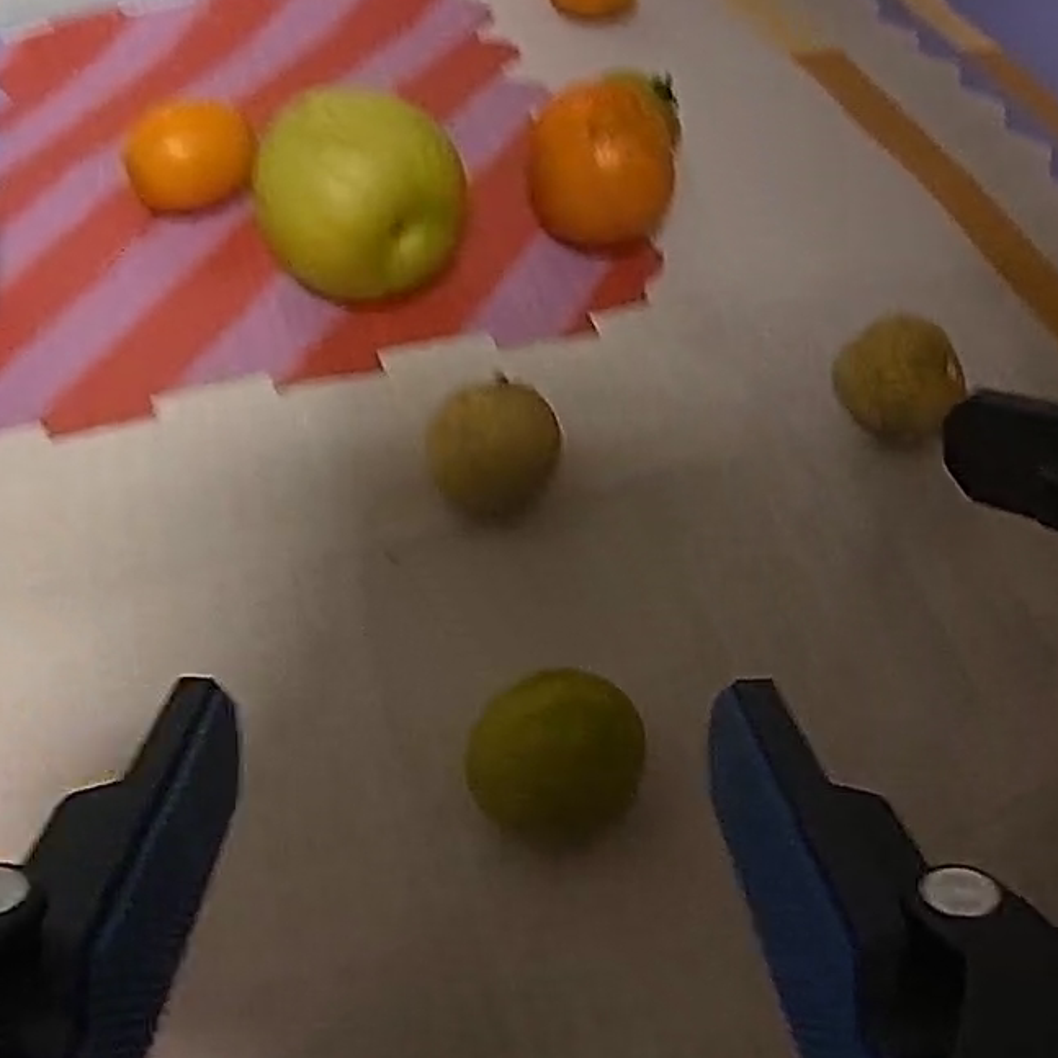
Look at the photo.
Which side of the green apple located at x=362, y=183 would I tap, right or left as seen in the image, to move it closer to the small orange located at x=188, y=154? Right.
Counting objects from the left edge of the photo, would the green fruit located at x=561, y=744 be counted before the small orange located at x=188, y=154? No.
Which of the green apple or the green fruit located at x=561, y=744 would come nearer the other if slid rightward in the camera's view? The green apple.
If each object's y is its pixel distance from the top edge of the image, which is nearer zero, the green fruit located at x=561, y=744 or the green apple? The green apple.
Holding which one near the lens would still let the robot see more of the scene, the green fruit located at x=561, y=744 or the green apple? The green fruit.
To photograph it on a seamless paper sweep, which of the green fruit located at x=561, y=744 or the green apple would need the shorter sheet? The green fruit.
